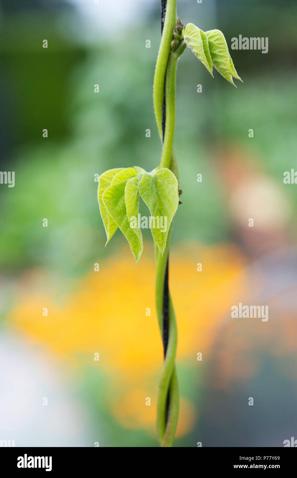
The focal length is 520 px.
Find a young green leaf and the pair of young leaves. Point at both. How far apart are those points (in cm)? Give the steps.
Young green leaf: at (120, 208), depth ≈ 18.9 cm
Pair of young leaves: at (128, 202), depth ≈ 18.3 cm
Offset in the image plane ≈ 0.3 cm
Depth offset = 18.9 - 18.3 = 0.6 cm
Distance = sqrt(offset in the image plane^2 + depth offset^2) = sqrt(0.3^2 + 0.6^2) = 0.7 cm
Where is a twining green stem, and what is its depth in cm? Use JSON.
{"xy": [169, 360], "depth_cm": 21.0}
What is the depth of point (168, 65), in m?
0.193
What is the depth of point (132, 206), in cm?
18.5
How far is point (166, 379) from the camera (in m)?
0.212
